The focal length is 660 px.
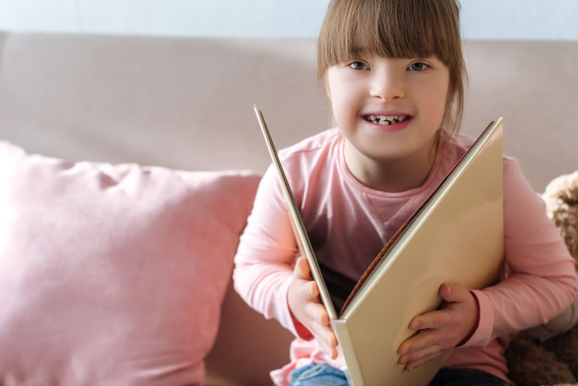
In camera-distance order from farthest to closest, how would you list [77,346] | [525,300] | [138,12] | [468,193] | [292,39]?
[138,12] → [292,39] → [77,346] → [525,300] → [468,193]

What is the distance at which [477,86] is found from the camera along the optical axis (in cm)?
112

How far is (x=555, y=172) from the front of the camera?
1.07 m

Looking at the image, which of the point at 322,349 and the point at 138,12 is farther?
the point at 138,12

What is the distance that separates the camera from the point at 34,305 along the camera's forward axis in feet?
3.37

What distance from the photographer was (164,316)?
1.04 meters

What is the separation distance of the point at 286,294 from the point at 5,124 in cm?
73

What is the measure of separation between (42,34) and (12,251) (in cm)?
49

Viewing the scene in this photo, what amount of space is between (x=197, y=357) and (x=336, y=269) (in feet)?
0.99

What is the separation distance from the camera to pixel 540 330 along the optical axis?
0.95 metres

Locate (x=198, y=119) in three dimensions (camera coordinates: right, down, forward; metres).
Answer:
(-0.17, -0.14, 1.22)

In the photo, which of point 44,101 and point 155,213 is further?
point 44,101

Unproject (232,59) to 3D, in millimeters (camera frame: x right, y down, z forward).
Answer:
(-105, -247, 1228)

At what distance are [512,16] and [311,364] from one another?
0.78m

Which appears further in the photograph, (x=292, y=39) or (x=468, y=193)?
(x=292, y=39)

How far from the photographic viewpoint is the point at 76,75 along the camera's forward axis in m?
1.28

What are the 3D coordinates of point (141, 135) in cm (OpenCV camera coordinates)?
(-28, -11, 124)

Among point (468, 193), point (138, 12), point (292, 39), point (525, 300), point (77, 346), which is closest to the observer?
point (468, 193)

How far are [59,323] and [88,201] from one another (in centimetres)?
20

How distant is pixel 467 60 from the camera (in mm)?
1127

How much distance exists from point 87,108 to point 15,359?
489 millimetres

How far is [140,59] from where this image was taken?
1.27m

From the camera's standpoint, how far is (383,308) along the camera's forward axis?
61 cm
